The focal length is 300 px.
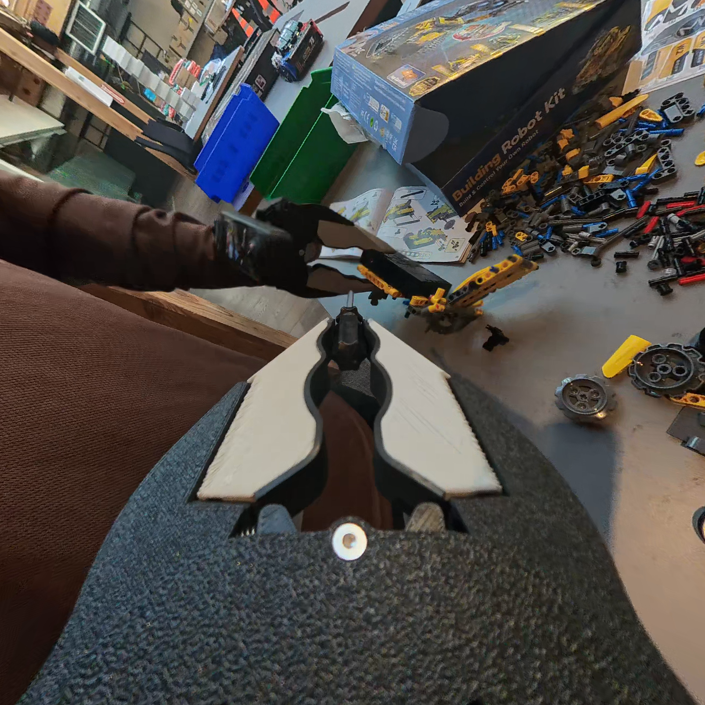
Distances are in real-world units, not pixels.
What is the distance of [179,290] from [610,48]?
114.5cm

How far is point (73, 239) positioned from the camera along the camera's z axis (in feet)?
0.986

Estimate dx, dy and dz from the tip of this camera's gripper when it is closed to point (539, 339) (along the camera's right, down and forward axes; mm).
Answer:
(183, 1, 136)

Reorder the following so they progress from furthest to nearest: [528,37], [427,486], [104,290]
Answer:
[104,290]
[528,37]
[427,486]

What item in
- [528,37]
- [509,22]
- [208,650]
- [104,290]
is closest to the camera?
[208,650]

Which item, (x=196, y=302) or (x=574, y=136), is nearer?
(x=574, y=136)

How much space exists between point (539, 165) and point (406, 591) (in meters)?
0.440

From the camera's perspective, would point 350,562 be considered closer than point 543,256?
Yes

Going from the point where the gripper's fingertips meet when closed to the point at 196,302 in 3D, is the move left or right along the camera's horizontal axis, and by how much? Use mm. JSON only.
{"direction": "left", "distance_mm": 555}

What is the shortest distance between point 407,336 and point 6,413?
0.356 meters

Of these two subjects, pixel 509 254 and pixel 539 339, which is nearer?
pixel 539 339

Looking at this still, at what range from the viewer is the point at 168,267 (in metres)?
0.331

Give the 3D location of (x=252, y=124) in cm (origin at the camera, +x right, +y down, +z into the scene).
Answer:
(-27.0, -61.3, 79.4)

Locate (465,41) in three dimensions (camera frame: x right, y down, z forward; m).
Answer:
(0.122, -0.336, 0.319)

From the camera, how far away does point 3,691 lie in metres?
0.125

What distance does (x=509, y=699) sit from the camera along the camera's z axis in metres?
0.037

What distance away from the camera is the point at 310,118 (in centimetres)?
73.4

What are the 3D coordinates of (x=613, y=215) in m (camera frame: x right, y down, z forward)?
(0.242, -0.127, 0.275)

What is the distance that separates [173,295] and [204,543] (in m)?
1.111

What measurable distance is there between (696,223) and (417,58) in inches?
12.67

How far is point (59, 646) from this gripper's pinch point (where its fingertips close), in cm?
13.1

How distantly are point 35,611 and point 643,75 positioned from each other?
0.619m

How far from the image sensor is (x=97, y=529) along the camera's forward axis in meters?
0.159

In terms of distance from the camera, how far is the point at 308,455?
71mm

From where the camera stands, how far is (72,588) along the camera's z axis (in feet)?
0.477

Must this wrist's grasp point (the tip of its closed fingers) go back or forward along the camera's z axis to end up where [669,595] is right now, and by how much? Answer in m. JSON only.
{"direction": "forward", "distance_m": 0.037}

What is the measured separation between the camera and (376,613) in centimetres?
4.3
